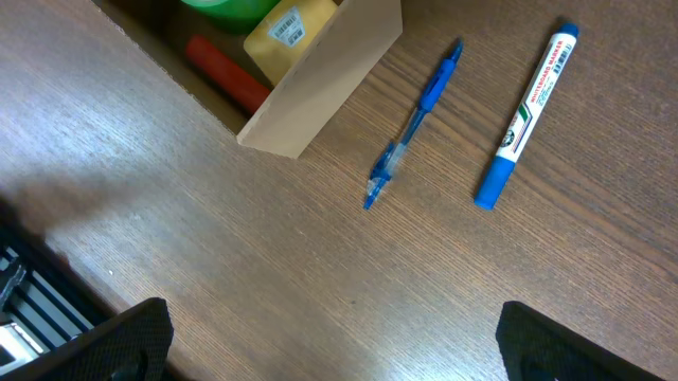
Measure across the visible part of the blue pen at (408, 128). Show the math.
True size ≈ 14.3 cm
Opposite edges: (364, 203), (461, 41)
Apparent size = √((461 − 364)² + (203 − 41)²) = 189 px
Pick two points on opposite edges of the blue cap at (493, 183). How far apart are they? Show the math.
True size ≈ 3.7 cm
Opposite edges: (482, 206), (506, 159)
Apparent size = √((506 − 482)² + (206 − 159)²) = 53 px
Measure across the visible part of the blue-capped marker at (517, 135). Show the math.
True size ≈ 14.0 cm
Opposite edges: (483, 208), (571, 24)
Apparent size = √((571 − 483)² + (208 − 24)²) = 204 px
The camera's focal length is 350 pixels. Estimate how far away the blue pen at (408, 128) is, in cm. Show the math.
Distance from the camera = focal length × true size ÷ apparent size = 350 × 14.3 ÷ 189 = 26.5 cm
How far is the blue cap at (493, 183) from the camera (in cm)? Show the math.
Distance from the camera = focal length × true size ÷ apparent size = 350 × 3.7 ÷ 53 = 24.4 cm
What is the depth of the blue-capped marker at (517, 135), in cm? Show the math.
Distance from the camera = focal length × true size ÷ apparent size = 350 × 14.0 ÷ 204 = 24.0 cm
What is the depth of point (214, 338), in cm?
31.3
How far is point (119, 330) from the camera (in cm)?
7.3
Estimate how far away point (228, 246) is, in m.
0.309
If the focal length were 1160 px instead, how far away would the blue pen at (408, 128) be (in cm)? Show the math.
Distance from the camera = focal length × true size ÷ apparent size = 1160 × 14.3 ÷ 189 = 87.8 cm
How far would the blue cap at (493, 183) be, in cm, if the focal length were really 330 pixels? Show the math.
Distance from the camera = focal length × true size ÷ apparent size = 330 × 3.7 ÷ 53 = 23.0 cm
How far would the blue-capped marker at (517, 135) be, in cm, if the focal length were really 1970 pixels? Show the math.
Distance from the camera = focal length × true size ÷ apparent size = 1970 × 14.0 ÷ 204 = 135.2 cm
